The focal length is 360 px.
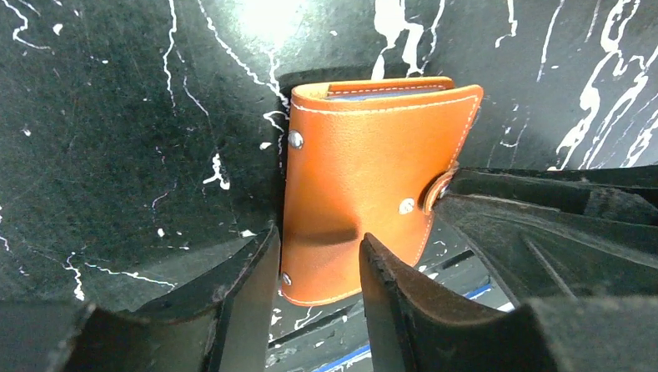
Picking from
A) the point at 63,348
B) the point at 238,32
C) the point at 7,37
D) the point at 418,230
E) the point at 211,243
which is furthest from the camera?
the point at 418,230

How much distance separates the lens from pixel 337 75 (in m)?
0.127

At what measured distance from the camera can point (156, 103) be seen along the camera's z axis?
0.104m

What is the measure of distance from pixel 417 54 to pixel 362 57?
0.96 inches

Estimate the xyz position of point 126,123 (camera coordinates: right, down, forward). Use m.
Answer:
(-0.059, -0.018, 0.104)

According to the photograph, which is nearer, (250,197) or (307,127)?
(307,127)

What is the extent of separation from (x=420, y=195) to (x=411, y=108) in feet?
0.160

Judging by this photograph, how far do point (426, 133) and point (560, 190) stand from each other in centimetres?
6.2

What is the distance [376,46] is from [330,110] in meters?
0.031

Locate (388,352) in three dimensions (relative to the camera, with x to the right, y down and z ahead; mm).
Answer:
(14, 38, 82)

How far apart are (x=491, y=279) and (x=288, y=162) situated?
27.0 cm

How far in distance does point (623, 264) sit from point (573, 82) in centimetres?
11.9

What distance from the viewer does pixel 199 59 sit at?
0.337 ft

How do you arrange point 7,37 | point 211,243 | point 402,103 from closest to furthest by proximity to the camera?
1. point 7,37
2. point 402,103
3. point 211,243

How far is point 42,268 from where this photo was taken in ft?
0.389

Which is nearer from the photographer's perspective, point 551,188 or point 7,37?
point 7,37

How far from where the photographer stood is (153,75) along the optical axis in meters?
0.100

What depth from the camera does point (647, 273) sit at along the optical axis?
0.371 ft

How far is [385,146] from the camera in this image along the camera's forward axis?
5.28 inches

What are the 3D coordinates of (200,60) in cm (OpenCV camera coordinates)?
(-3.7, -3.6, 10.3)

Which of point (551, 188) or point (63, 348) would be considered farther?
point (551, 188)

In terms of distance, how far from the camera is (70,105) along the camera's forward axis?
0.094m

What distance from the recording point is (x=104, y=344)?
3.7 centimetres
